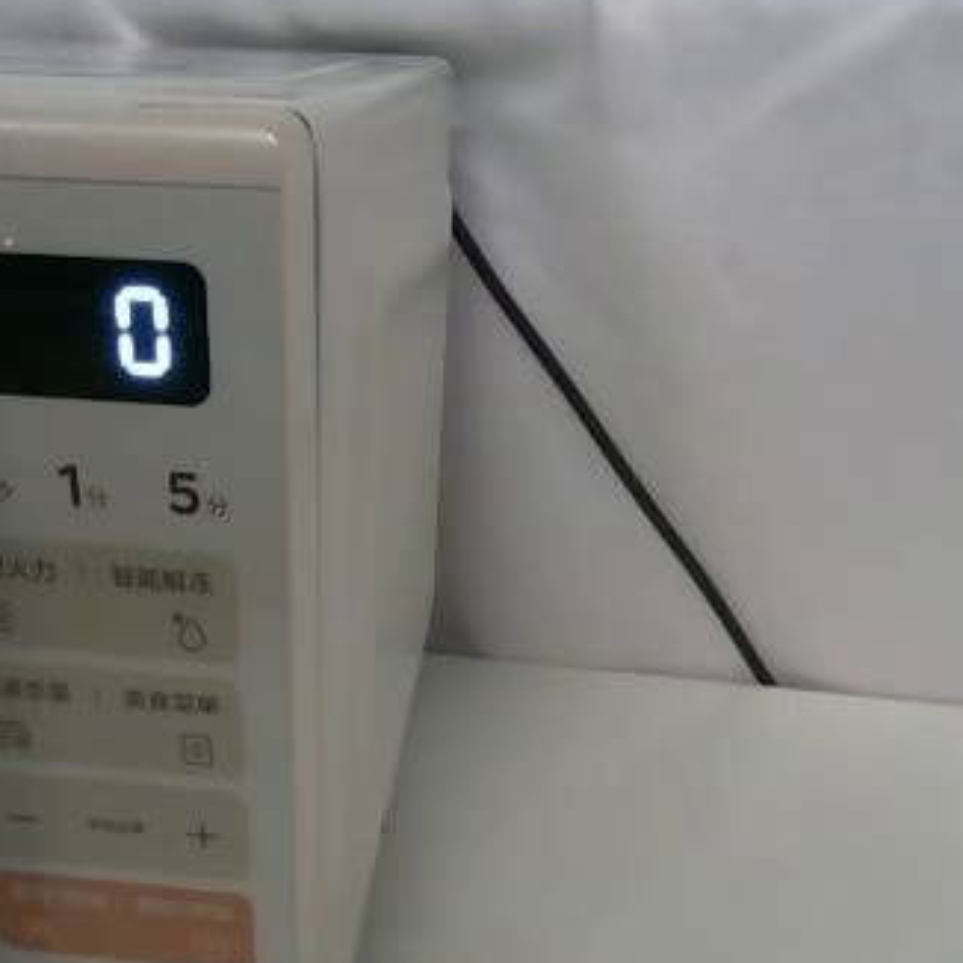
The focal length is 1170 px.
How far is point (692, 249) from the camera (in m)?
0.445
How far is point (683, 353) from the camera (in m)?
0.466
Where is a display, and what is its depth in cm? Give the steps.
Pixel: (31, 326)
Edges: (49, 394), (56, 258)
Span in pixels = √((56 − 49)² + (394 − 258)²) = 136 px
Actual span ≈ 2.2 cm
Distance from the camera = focal length × actual span / span in pixels = 1170 × 2.2 / 136 = 18.9 cm
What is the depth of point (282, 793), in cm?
23.5
